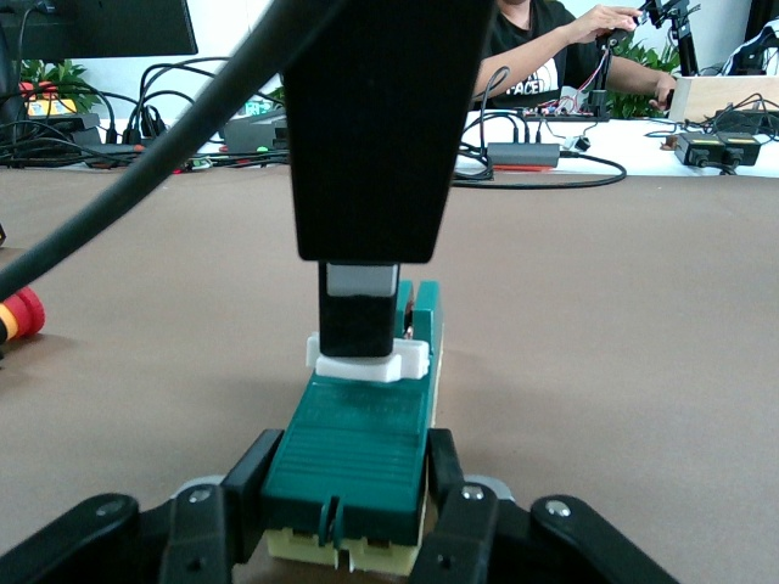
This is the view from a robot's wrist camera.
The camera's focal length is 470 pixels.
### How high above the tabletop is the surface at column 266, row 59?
13.2 cm

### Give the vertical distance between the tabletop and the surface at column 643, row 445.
0.0 cm

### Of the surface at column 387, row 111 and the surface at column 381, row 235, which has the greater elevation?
the surface at column 387, row 111

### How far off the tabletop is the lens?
13.2 cm

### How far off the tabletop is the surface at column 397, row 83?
12.7 cm

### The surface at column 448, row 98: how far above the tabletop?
12.4 cm

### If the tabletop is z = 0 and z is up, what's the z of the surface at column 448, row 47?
13.4 cm

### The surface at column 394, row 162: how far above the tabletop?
11.0 cm

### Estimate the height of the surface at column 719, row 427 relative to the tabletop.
0.0 cm

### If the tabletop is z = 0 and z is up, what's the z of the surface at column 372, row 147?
11.4 cm

